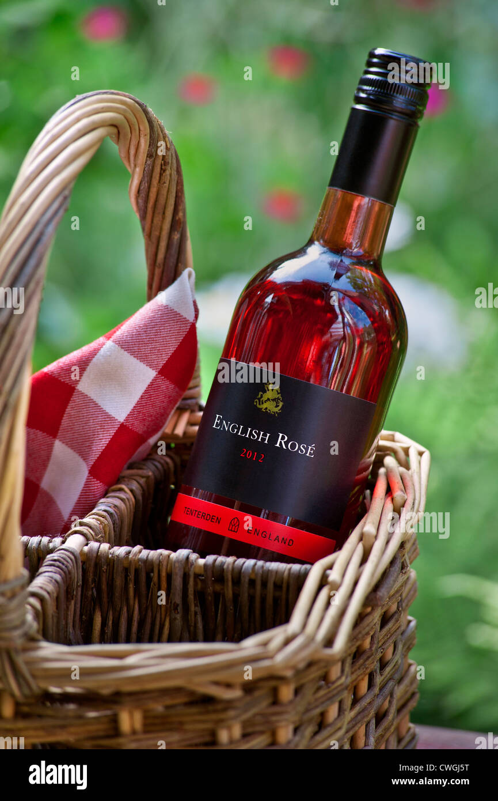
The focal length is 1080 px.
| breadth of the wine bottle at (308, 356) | 7.6 cm |
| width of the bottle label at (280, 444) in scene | 7.4 cm |
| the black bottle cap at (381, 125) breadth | 3.0 cm |
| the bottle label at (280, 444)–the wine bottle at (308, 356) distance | 4.4 cm |
